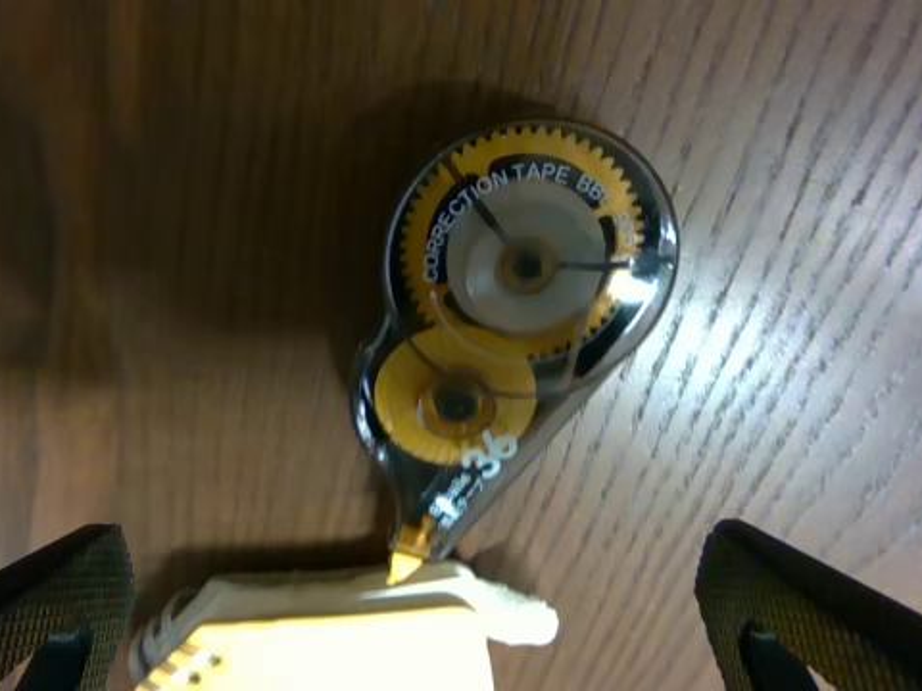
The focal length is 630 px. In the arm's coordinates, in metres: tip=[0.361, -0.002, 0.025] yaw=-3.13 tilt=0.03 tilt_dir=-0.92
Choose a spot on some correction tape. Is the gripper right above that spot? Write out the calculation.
Correction tape: at (506, 308)
Spot straight below the gripper: (413, 472)
Error right in the picture ~ 0.015 m
Error up in the picture ~ 0.034 m
Picture right, in the arm's axes = (cos(yaw), sin(yaw)) = (cos(-3.13), sin(-3.13)) = (-1.000, -0.012)
Picture up, in the arm's axes = (-sin(yaw), cos(yaw)) = (0.012, -1.000)
Move = error right * picture right + error up * picture up = 0.015 * (-1.000, -0.012) + 0.034 * (0.012, -1.000) = (-0.015, -0.034) m
Goal = tip + move = (0.361, -0.002) + (-0.015, -0.034) = (0.346, -0.036) m
Length of the move = sqrt((-0.015)**2 + (-0.034)**2) = 0.037 m
Lined up (within 0.02 m)? 0.037 >= 0.02, so no
